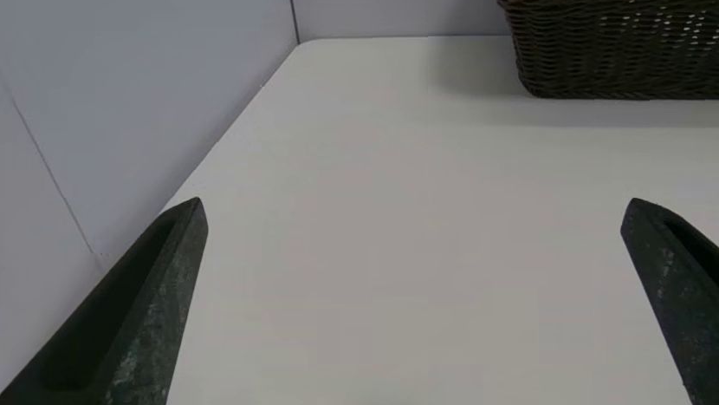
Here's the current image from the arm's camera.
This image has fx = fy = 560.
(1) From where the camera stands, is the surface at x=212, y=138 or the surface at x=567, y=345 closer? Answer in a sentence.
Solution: When the surface at x=212, y=138 and the surface at x=567, y=345 are compared by distance to the camera, the closer is the surface at x=567, y=345.
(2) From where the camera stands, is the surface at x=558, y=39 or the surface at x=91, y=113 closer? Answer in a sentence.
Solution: When the surface at x=558, y=39 and the surface at x=91, y=113 are compared by distance to the camera, the closer is the surface at x=91, y=113.
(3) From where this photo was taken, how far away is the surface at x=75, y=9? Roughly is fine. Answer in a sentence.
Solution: The surface at x=75, y=9 has a depth from the camera of 33 centimetres.
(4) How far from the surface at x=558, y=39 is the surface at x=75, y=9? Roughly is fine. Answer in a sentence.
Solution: Between the surface at x=75, y=9 and the surface at x=558, y=39, the distance is 34 centimetres.
